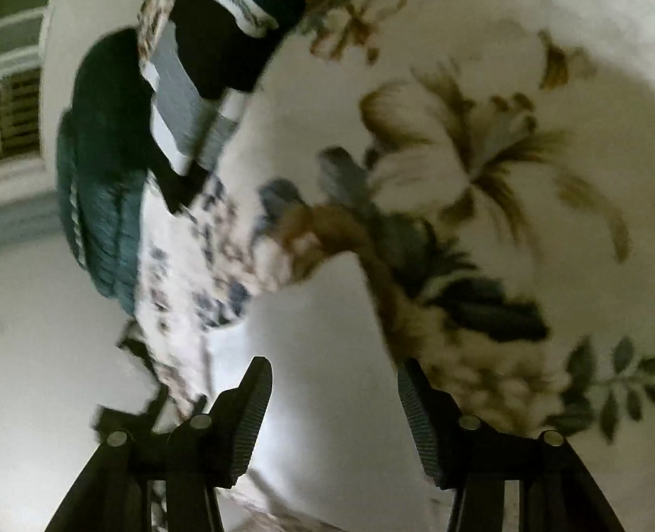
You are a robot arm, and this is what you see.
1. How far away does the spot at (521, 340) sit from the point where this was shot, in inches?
5in.
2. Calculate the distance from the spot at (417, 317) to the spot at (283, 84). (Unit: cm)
21cm.
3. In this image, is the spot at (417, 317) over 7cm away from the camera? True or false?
True.
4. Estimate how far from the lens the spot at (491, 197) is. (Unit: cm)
12cm.
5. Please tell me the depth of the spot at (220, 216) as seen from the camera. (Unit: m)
0.31m.
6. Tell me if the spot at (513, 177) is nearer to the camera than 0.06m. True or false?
False.
